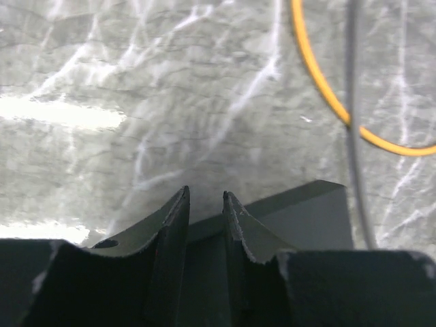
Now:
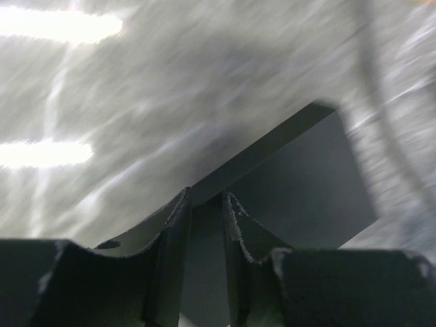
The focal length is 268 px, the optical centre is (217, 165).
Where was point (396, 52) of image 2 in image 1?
[390, 193]
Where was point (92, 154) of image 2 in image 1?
hidden
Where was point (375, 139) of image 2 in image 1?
hidden
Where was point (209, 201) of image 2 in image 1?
moved
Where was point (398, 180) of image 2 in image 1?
hidden
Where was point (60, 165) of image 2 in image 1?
hidden
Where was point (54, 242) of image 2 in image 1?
on the gripper
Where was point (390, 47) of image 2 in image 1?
[384, 189]
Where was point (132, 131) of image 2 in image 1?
hidden
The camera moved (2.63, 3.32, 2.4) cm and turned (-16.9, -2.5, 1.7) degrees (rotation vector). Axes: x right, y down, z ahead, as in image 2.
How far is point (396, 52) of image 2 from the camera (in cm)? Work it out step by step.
In image 1: (390, 193)
Lens distortion: small
Corrected for the turn = (390, 193) rotated by (16.9, 2.5, -1.7) degrees = (410, 107)
Parallax in y = 107 - 52 = 55 px
Pixels from centre = 107 - 165 = -58 px
Depth = (focal length * move down - pixels from centre * move ahead) / parallax = (268 * 3.32 - (-58) * 2.4) / 55 = (889.76 - (-139.2)) / 55 = 1028.96 / 55 = 18.7 cm
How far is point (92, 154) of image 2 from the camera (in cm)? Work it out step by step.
In image 1: hidden, so can't triangulate
Depth by eye ≈ 15.0 cm
